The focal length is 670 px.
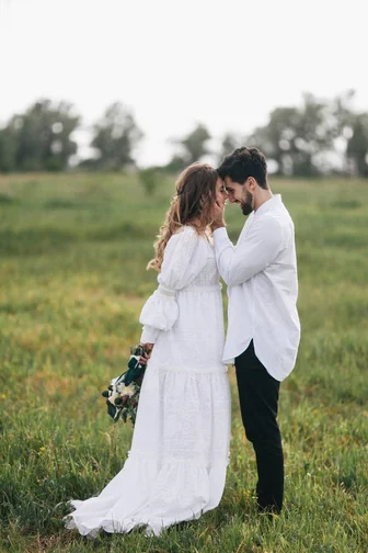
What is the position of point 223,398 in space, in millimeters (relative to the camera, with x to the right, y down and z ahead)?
(258, 788, 4307)

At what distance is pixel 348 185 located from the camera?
4620 centimetres

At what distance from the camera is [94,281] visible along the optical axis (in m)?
14.3

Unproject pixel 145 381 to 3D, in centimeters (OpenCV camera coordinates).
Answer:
(-25, 69, 439)

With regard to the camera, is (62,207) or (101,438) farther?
(62,207)

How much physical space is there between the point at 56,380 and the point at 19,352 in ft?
3.92

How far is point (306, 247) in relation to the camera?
1818cm

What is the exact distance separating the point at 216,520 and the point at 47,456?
145cm

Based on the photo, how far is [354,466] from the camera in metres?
5.00

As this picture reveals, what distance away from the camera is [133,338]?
996 centimetres

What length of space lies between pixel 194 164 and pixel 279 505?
2267 mm

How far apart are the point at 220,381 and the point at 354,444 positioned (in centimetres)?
181

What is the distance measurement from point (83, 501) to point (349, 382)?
4057mm

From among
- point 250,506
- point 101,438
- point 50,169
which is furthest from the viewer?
point 50,169

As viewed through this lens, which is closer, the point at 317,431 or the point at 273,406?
the point at 273,406

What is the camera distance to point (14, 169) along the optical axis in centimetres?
7718

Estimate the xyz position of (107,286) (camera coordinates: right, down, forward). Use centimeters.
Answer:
(-158, 22, 1387)

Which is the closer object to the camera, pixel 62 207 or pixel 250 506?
pixel 250 506

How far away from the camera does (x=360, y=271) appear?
582 inches

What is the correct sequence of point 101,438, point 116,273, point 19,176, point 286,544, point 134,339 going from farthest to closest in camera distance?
point 19,176
point 116,273
point 134,339
point 101,438
point 286,544

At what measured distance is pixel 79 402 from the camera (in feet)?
23.0

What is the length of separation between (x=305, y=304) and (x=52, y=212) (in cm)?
1664

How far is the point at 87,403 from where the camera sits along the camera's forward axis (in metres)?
7.01
